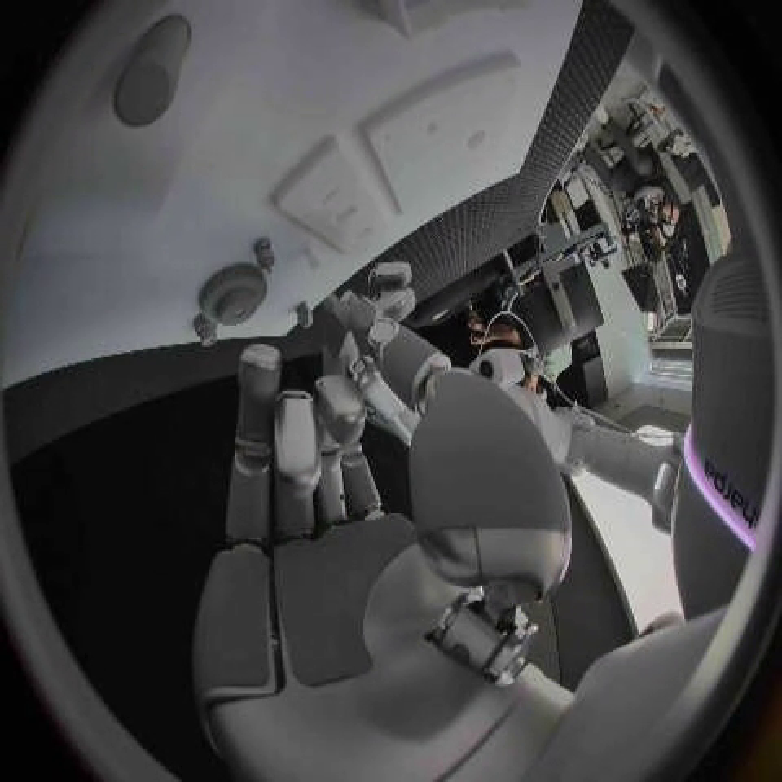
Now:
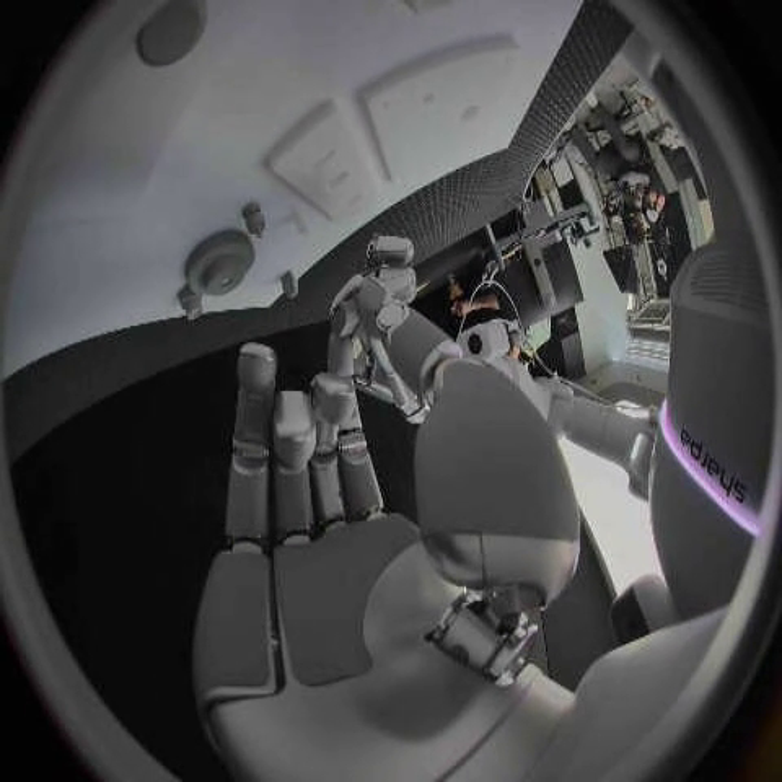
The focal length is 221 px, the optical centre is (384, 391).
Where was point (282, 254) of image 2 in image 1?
[295, 287]
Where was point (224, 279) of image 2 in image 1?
[237, 310]
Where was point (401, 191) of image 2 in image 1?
[413, 222]
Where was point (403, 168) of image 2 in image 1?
[412, 200]
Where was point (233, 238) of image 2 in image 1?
[245, 272]
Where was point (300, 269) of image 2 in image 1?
[313, 301]
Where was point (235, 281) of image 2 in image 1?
[248, 311]
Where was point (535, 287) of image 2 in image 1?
[554, 312]
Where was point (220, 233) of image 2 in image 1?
[232, 267]
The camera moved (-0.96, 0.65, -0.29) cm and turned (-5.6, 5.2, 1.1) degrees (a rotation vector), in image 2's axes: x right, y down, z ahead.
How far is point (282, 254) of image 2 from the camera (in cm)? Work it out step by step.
In image 1: (295, 287)
Lens distortion: too large to triangulate
Estimated depth ≈ 20.9 cm
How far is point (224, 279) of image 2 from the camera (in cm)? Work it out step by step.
In image 1: (237, 310)
Lens distortion: too large to triangulate
Estimated depth ≈ 14.0 cm
